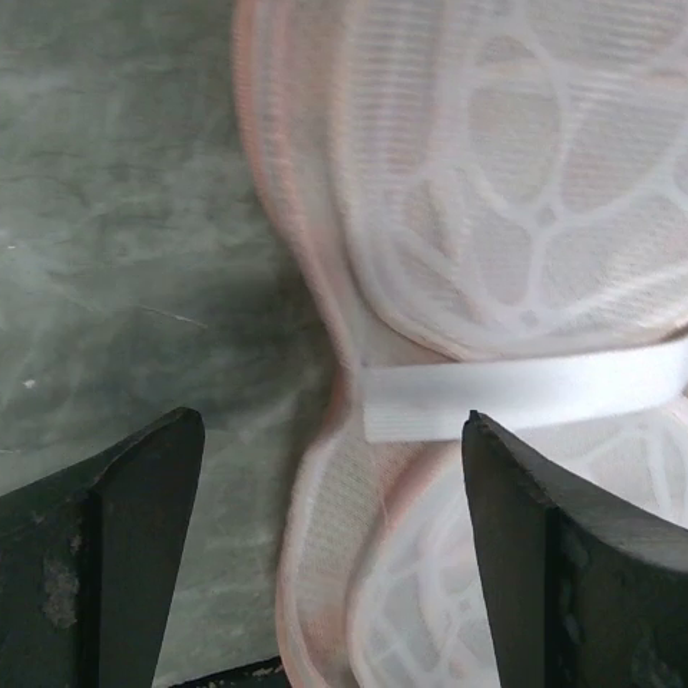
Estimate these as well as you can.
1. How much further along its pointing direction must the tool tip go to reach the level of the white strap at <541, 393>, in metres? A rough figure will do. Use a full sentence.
The approach depth from the fingertips to the white strap at <541, 393> is about 0.02 m.
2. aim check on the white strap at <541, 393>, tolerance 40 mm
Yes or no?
no
